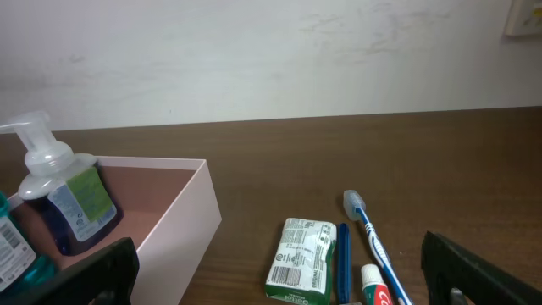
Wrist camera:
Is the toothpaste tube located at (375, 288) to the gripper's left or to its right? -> right
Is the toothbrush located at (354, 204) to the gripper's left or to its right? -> right
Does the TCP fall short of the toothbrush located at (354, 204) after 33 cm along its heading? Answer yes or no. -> No.
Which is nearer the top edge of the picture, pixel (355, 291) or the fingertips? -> The fingertips.
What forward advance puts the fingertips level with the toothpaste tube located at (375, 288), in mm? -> 90
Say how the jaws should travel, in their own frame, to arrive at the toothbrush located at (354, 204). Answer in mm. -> 100 to the right, 121 down and 199 forward
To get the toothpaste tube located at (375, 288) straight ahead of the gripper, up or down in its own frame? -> down
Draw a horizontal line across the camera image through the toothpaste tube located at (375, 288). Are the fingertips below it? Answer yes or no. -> No.
